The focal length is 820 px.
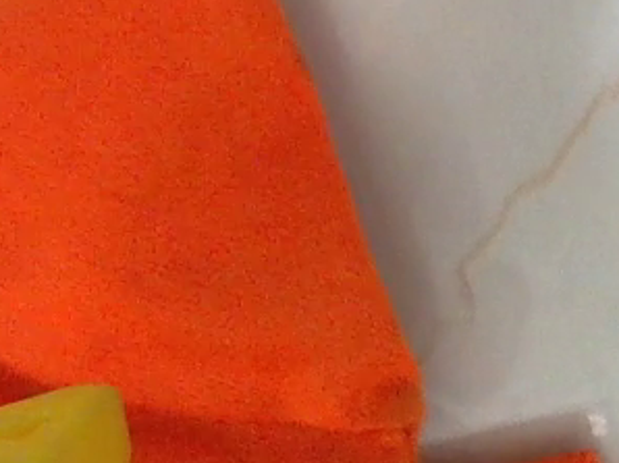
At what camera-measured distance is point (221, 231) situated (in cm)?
16.4

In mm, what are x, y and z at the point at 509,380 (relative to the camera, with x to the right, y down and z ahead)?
(43, 31, 175)

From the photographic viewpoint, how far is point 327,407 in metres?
0.17

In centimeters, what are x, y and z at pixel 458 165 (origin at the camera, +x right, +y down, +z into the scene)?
(3.0, -1.4, 16.3)

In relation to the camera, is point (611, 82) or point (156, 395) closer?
point (611, 82)

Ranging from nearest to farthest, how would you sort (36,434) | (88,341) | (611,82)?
(36,434), (611,82), (88,341)

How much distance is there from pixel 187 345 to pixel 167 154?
0.04 meters

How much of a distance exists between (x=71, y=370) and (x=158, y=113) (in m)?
0.06

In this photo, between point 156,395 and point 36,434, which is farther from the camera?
point 156,395

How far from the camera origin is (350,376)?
0.16 metres

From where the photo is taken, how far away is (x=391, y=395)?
0.16m

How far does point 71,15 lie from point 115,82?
0.02m

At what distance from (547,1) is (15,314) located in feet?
0.41

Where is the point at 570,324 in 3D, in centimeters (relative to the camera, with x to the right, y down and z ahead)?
(5.4, 1.9, 16.8)

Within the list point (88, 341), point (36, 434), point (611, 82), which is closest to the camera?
point (36, 434)

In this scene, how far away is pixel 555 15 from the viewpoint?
5.89 inches

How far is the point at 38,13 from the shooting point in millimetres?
163

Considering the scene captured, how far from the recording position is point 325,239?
161mm

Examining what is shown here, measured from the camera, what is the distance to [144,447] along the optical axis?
0.18 m

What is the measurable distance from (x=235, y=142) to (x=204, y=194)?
1.2cm

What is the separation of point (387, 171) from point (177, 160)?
4.2 centimetres

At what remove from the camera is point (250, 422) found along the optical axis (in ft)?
0.57
